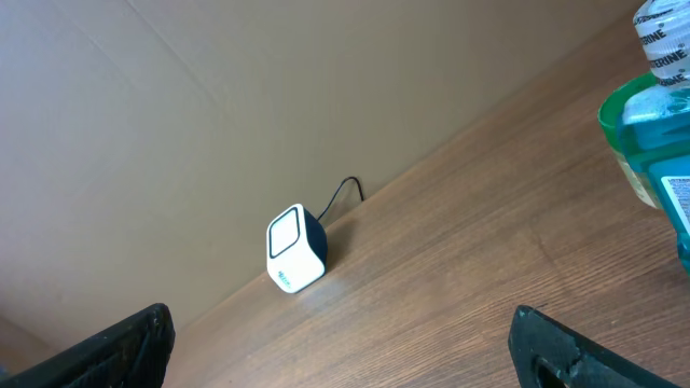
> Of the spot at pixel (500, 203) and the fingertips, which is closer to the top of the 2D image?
the spot at pixel (500, 203)
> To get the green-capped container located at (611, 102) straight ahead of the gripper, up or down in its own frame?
up
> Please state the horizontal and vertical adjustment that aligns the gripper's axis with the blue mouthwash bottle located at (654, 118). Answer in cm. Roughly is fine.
right by 14 cm and up by 4 cm
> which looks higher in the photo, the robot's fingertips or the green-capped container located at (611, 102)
the green-capped container located at (611, 102)
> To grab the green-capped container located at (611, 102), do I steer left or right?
right
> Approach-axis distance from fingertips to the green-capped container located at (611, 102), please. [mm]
187 mm
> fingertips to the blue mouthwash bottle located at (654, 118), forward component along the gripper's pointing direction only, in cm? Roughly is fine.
8 cm
